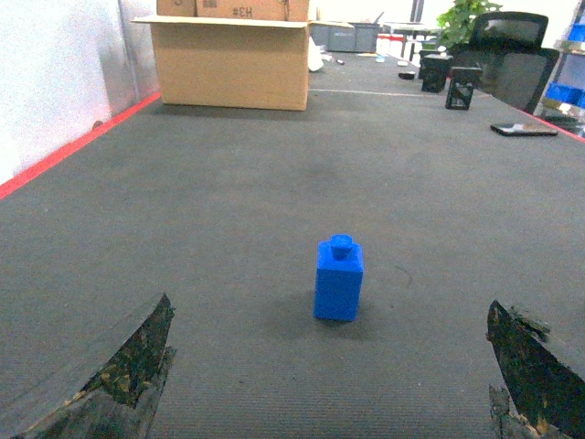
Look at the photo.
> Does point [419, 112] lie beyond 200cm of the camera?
no
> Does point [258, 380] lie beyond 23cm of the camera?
yes
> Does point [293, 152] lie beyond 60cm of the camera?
yes
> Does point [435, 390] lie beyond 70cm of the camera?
no
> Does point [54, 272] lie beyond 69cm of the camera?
no
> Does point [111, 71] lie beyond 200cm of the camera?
no
